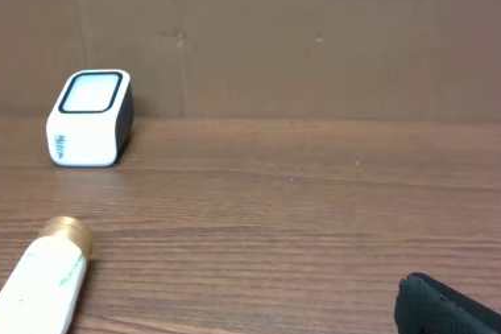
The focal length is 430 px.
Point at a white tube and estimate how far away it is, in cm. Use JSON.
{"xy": [32, 310], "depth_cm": 29.0}
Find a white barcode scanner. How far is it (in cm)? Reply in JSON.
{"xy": [90, 118], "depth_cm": 52.3}
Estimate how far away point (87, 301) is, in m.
0.339
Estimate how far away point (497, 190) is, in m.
0.435
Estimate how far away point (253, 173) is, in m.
0.501
